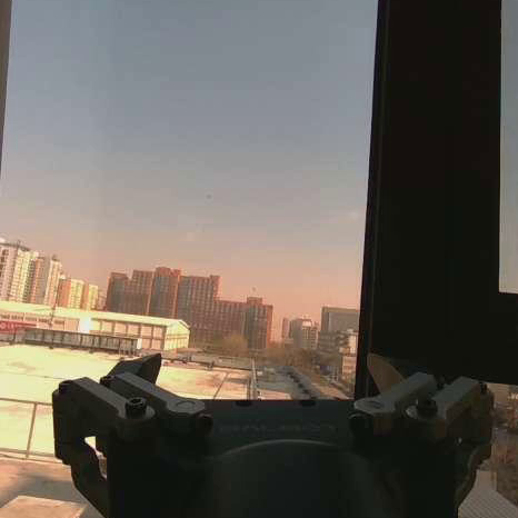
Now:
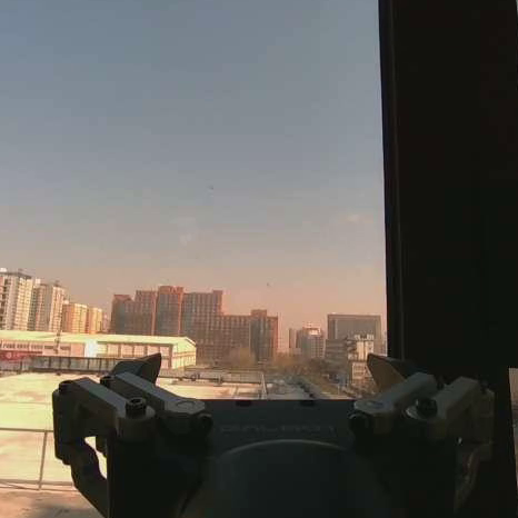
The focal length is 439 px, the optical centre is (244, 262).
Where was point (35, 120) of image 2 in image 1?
[39, 91]
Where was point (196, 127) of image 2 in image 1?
[203, 109]
